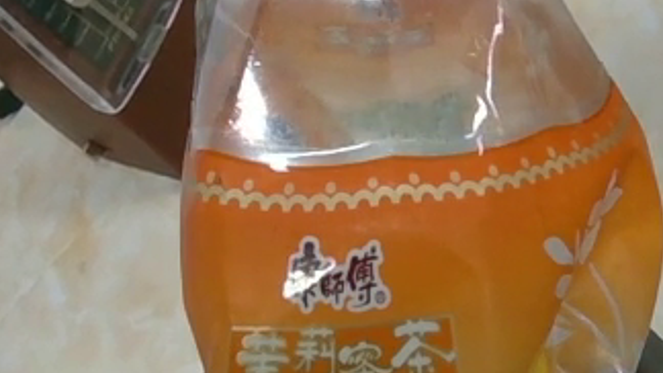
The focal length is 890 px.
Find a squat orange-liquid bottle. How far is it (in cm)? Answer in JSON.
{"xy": [426, 220], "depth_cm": 8.4}
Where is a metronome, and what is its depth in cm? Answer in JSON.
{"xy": [64, 7], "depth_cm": 39.7}
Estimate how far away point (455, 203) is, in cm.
8.5
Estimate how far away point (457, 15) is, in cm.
9.3
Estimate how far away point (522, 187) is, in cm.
8.8
